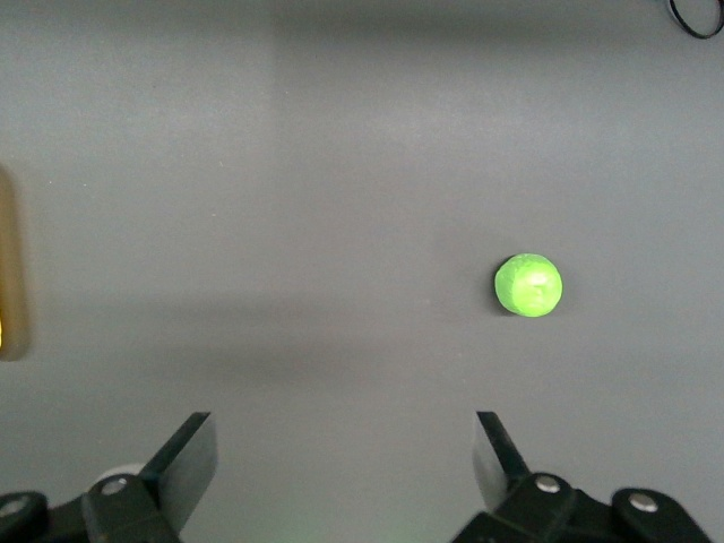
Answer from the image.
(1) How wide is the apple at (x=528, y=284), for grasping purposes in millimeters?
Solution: About 79 mm.
